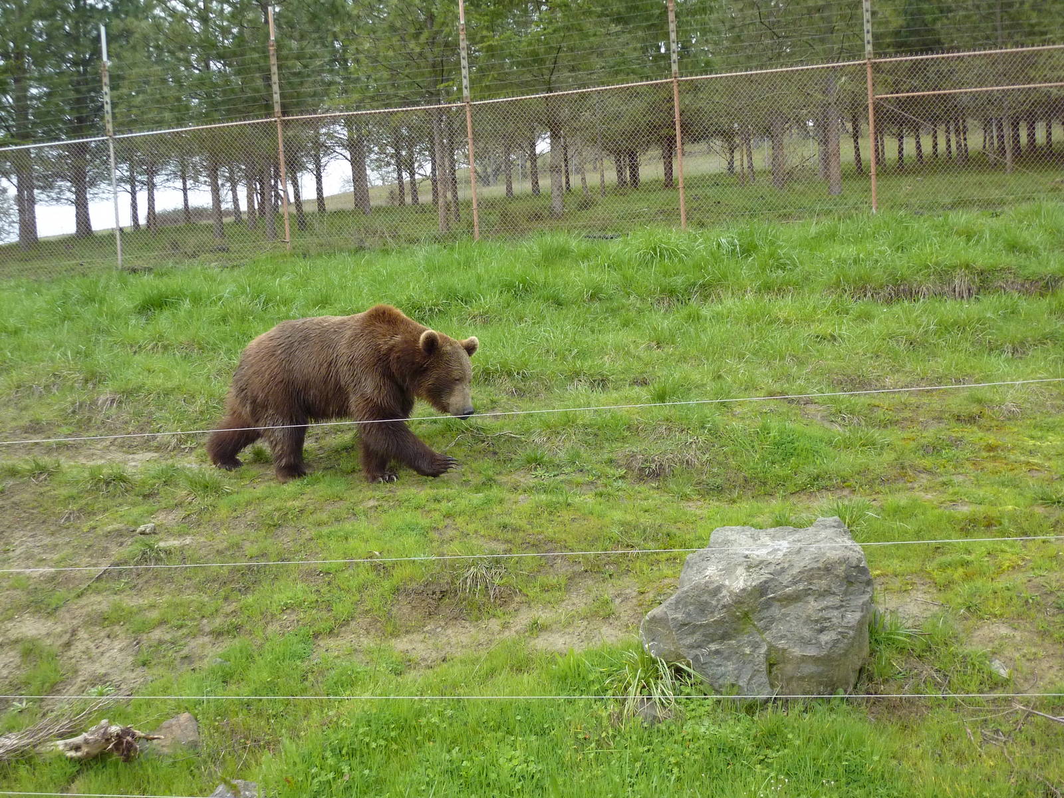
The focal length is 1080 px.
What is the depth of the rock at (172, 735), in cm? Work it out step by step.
Endpoints: (147, 744), (199, 744)
Physical size ≈ 20.2 cm
Size in pixels = 199 - 147 = 52 px
Distance = focal length · physical size / size in pixels = 1080 · 20.2 / 52 = 419.5 cm
